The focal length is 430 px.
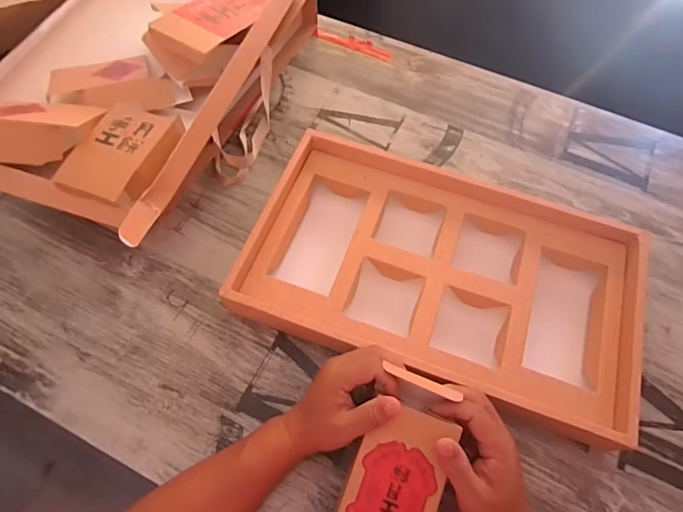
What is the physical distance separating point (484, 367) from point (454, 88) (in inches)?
19.46

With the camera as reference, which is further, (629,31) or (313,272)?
(629,31)

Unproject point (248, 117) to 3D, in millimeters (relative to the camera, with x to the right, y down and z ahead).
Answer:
(-154, -228, 710)

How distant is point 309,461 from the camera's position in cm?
48.6

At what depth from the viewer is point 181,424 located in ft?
1.639

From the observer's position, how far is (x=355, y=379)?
420 mm

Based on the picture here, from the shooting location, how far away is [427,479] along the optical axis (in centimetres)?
40.3

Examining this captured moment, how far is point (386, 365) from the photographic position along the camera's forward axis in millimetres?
427

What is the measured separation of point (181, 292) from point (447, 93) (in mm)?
549

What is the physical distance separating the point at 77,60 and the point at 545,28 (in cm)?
98.6

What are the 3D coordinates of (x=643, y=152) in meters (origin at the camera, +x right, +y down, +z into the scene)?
(0.493, -0.169, 0.704)

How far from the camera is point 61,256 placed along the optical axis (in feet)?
1.945

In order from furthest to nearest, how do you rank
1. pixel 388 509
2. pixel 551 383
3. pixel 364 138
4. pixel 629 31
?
1. pixel 629 31
2. pixel 364 138
3. pixel 551 383
4. pixel 388 509

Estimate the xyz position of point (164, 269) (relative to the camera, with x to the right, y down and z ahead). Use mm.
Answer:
(-242, 18, 588)

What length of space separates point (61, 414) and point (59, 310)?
134 millimetres

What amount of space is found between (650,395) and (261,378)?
1.570ft

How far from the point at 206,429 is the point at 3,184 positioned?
37.1cm

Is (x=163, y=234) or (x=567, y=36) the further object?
(x=567, y=36)

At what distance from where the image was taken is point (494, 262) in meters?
0.596

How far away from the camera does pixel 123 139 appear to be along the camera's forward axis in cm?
52.7

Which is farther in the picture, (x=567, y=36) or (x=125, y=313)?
(x=567, y=36)

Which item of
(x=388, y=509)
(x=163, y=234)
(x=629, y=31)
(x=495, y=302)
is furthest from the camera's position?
(x=629, y=31)

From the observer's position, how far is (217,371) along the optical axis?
527mm
